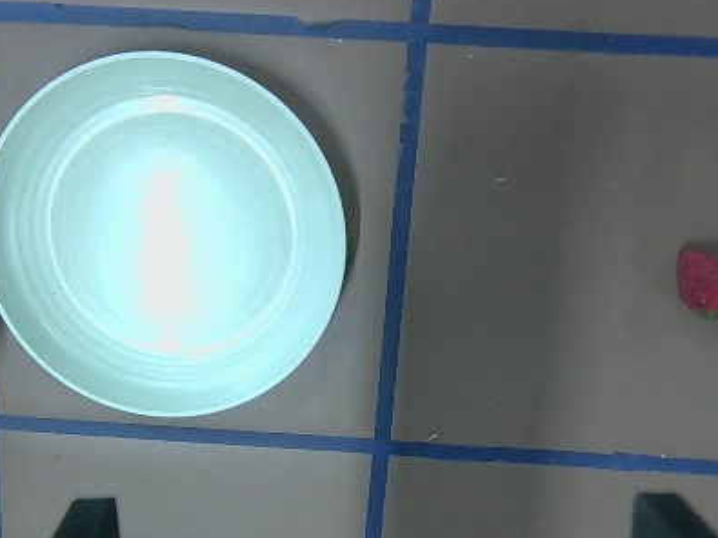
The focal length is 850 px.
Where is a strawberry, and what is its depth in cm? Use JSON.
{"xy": [708, 277], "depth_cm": 45.5}
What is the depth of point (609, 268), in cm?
47.5
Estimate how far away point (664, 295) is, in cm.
47.8
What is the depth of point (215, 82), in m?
0.435
